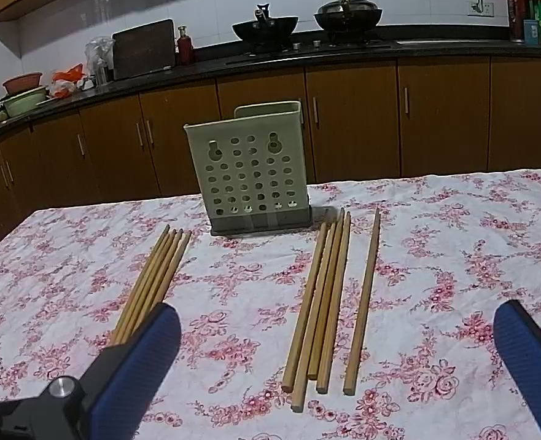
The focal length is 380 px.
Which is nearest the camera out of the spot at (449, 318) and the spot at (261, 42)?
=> spot at (449, 318)
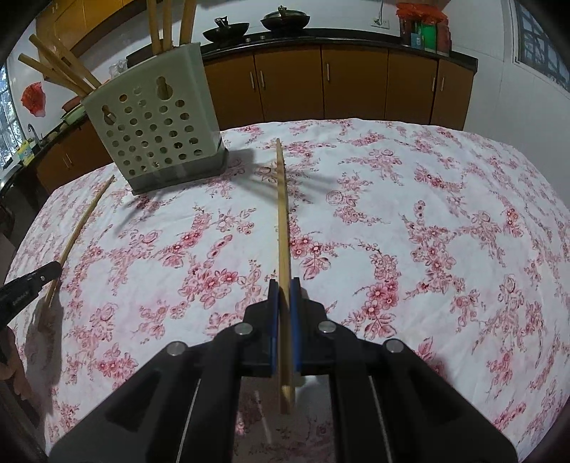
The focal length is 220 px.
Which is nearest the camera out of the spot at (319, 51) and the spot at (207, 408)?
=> spot at (207, 408)
